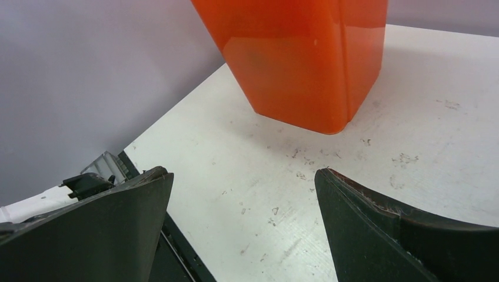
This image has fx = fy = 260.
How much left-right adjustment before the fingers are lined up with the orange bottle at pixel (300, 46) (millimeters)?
right by 78

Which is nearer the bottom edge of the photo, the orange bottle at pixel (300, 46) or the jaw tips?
the jaw tips

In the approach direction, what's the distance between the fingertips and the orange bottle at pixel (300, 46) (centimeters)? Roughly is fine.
25

